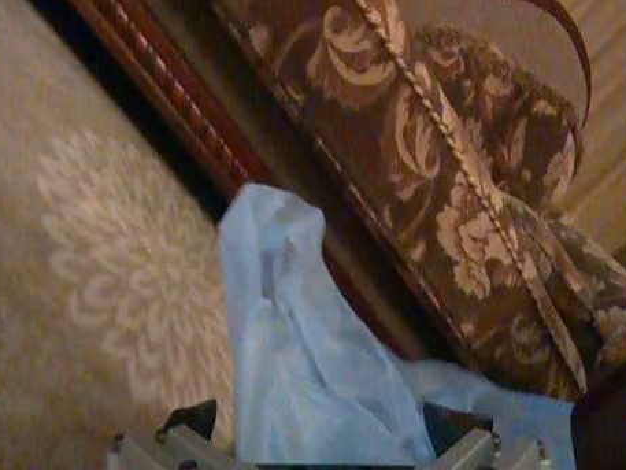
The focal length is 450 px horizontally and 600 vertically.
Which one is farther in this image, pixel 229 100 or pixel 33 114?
pixel 229 100

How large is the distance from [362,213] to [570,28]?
1490 mm

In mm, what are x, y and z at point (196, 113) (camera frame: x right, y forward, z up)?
(-206, 788, 160)

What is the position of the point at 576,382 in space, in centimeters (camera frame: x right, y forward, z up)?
(60.5, 103.0, -25.6)

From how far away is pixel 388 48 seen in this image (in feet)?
2.40

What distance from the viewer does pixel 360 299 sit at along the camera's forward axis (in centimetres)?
96.9

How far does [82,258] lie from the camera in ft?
1.85

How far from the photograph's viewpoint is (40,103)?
65.0 centimetres

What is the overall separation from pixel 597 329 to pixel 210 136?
1.06 m

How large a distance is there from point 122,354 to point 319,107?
0.41 meters

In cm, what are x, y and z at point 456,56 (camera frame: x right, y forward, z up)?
(43.8, 140.1, 40.7)

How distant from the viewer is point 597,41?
2.38 m

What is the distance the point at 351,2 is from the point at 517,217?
0.69m

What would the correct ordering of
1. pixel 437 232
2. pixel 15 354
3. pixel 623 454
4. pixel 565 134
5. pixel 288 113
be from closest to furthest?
1. pixel 15 354
2. pixel 623 454
3. pixel 288 113
4. pixel 437 232
5. pixel 565 134

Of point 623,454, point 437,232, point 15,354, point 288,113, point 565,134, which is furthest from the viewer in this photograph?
point 565,134

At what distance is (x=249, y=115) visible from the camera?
810mm

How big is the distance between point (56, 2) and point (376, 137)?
63.1 cm

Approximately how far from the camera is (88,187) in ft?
2.12

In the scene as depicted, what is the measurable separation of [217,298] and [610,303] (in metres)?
1.10

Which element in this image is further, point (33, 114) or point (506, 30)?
point (506, 30)

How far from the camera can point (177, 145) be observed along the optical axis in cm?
95.2

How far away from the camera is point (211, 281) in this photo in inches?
31.50

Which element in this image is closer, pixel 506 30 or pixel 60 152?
pixel 60 152
